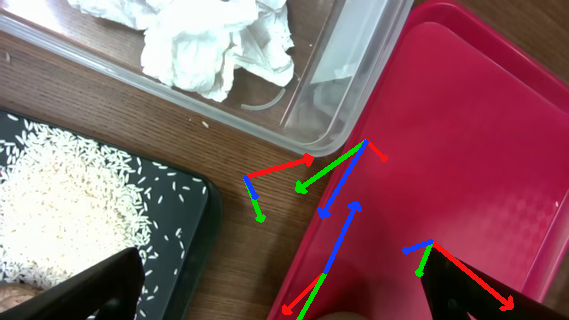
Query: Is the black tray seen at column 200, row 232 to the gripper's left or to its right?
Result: Left.
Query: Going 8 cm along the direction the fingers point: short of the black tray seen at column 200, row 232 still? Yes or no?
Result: Yes.
